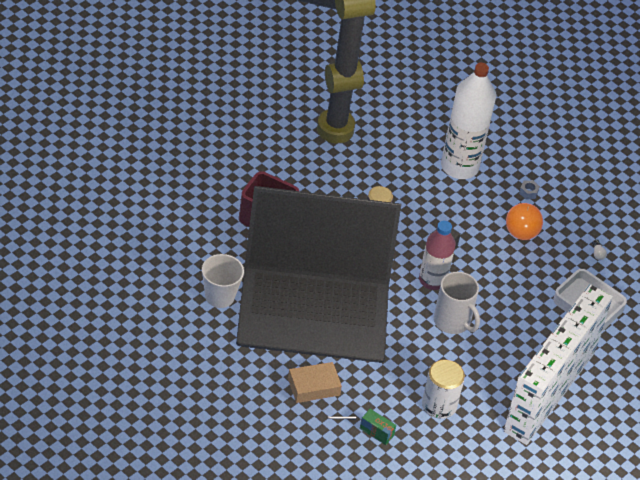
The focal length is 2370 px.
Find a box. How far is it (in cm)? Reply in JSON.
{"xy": [314, 382], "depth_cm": 486.6}
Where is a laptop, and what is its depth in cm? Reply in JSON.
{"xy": [317, 274], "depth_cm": 507.8}
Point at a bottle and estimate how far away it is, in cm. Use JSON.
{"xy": [437, 256], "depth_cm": 502.3}
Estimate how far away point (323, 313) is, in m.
5.015
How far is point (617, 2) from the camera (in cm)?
576.7
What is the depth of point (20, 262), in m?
5.032
